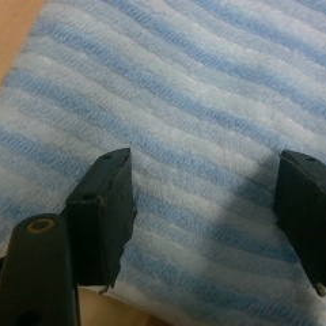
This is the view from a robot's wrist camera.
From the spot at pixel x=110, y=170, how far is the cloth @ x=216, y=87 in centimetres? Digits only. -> 5.2
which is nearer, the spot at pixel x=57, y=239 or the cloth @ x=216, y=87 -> spot at pixel x=57, y=239
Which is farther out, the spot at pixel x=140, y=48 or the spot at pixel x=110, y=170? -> spot at pixel x=140, y=48
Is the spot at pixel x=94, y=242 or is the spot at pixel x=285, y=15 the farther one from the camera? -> spot at pixel x=285, y=15
